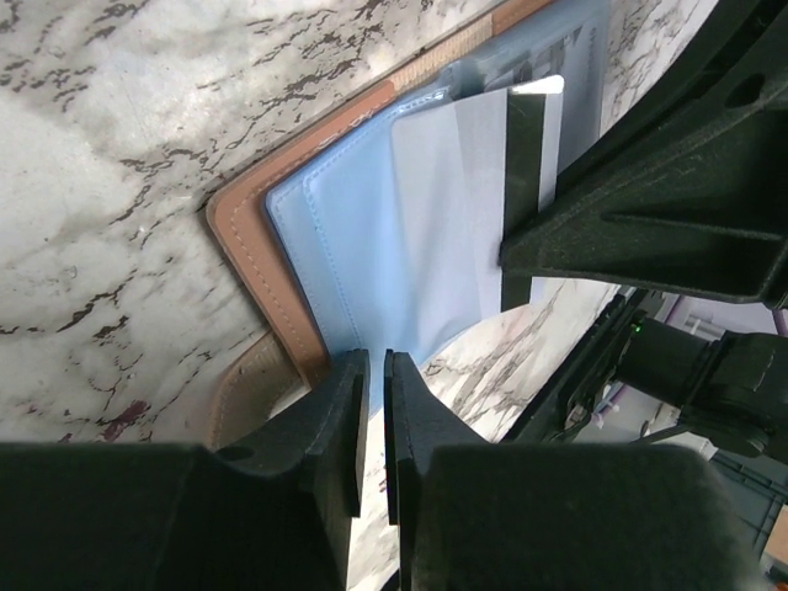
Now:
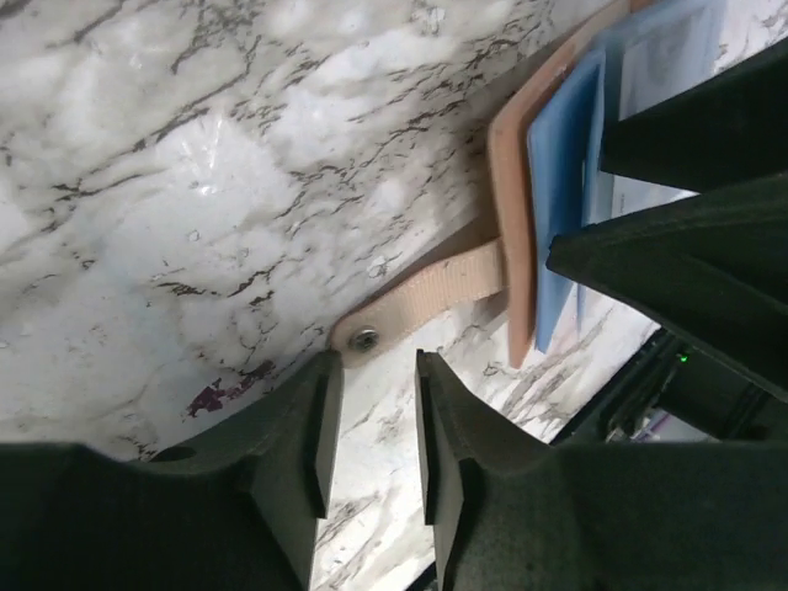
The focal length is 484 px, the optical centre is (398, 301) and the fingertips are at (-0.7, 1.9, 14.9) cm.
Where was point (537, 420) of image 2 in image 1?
[492, 411]
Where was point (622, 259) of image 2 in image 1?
[566, 239]
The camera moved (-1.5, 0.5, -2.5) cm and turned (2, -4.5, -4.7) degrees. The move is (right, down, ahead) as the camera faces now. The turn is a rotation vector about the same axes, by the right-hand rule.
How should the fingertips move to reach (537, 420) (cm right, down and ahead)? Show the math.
In image 1: (492, 411)
Lens distortion: small
Without the rotation = (492, 411) rotated by (-2, 4.5, 4.7) degrees = (523, 440)
Parallax in y = 440 - 420 = 20 px
Pixels from centre = 440 - 301 = 139 px
Depth = (focal length * move down - pixels from centre * move ahead) / parallax = (484 * 0.5 - 139 * (-2.5)) / 20 = (242 - (-347.5)) / 20 = 589.5 / 20 = 29.5 cm
Right of the camera = (x - centre x) * depth / focal length = (537 - 398) * 29.5 / 484 = 8.5 cm
Down from the camera = (y - centre y) * depth / focal length = (420 - 301) * 29.5 / 484 = 7.3 cm
From the fingertips = (right, down, depth) - fingertips = (8.5, 7.3, 29.5) - (-0.7, 1.9, 14.9) = (9.2, 5.4, 14.6) cm
Is that point where the fingertips would close? no
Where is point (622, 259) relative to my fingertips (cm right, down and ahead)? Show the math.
In image 1: (566, 239)
Lens distortion: small
Without the rotation = (566, 239) rotated by (-2, 4.5, 4.7) degrees = (613, 270)
Parallax in y = 270 - 259 = 11 px
Pixels from centre = 270 - 301 = -31 px
Depth = (focal length * move down - pixels from centre * move ahead) / parallax = (484 * 0.5 - (-31) * (-2.5)) / 11 = (242 - 77.5) / 11 = 164.5 / 11 = 15.0 cm
Right of the camera = (x - centre x) * depth / focal length = (622 - 398) * 15.0 / 484 = 6.9 cm
Down from the camera = (y - centre y) * depth / focal length = (259 - 301) * 15.0 / 484 = -1.3 cm
From the fingertips = (right, down, depth) - fingertips = (6.9, -1.3, 15.0) - (-0.7, 1.9, 14.9) = (7.6, -3.2, 0.1) cm
Is that point where the fingertips would close? no
